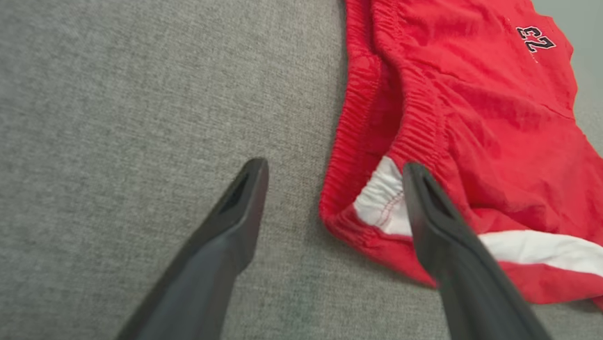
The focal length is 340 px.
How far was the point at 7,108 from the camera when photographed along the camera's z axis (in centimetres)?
10.0

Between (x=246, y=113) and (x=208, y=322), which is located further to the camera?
(x=246, y=113)

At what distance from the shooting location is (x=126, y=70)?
0.391 ft

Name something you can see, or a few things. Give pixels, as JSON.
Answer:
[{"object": "shorts", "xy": [478, 109]}]

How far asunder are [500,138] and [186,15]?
0.629 feet

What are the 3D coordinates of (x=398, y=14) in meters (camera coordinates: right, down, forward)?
(0.055, -0.087, 0.182)

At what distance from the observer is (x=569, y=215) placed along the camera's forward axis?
8.50 inches

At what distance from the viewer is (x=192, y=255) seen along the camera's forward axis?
0.072 metres

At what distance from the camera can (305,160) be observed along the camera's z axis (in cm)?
14.1

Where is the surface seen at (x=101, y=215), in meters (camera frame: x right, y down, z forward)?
(-0.059, 0.013, 0.105)

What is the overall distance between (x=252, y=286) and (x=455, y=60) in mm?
179

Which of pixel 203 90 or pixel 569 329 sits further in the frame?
pixel 569 329

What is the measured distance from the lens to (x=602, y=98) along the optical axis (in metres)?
0.413

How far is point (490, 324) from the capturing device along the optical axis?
0.059 m

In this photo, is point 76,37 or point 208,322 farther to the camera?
point 76,37

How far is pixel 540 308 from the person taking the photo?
18.3cm

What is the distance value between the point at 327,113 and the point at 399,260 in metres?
0.070

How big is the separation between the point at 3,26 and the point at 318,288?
136 millimetres
